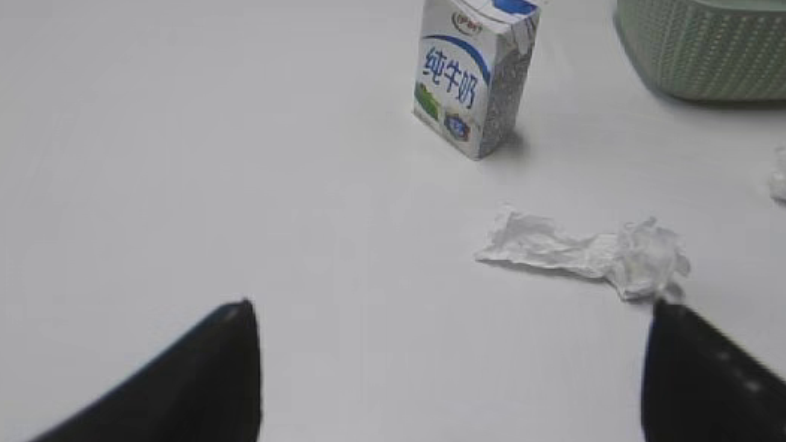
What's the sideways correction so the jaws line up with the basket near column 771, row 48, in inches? I'd say 8.2 inches right.
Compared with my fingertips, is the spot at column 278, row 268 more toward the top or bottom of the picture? The spot at column 278, row 268 is nearer the top of the picture than the fingertips.
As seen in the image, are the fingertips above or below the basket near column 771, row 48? In the image, the fingertips are below the basket near column 771, row 48.
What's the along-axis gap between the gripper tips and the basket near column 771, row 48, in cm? 36.3 centimeters.
